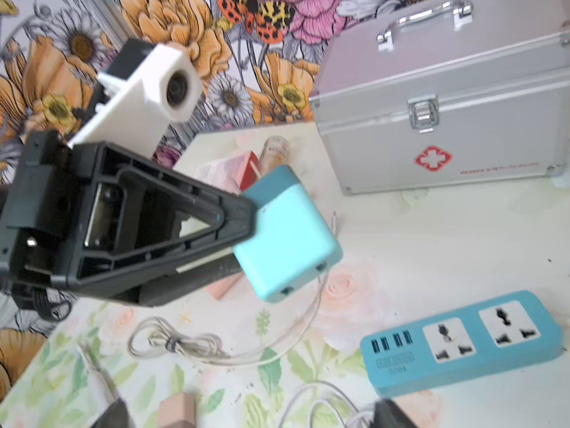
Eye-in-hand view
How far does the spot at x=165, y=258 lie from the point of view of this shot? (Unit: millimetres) Depth: 144 mm.
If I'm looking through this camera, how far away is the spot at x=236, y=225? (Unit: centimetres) Roughly 14.6 cm from the viewpoint.
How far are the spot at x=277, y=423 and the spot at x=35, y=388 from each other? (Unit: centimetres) My estimate is 44.5 cm.
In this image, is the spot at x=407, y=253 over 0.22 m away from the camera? Yes.
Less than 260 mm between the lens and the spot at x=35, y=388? No.
